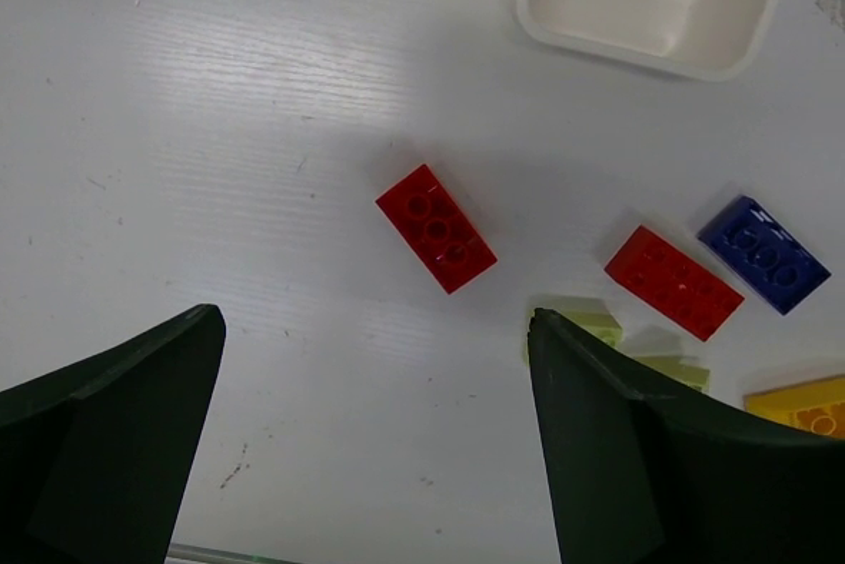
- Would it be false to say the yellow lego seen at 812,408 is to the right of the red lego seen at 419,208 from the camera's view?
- No.
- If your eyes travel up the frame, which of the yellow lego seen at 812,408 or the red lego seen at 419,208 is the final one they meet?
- The red lego.
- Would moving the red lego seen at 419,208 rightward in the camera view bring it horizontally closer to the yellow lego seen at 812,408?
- Yes.
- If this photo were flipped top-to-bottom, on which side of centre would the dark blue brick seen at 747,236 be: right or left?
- Right.
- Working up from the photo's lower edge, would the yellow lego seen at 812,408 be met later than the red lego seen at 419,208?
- No.
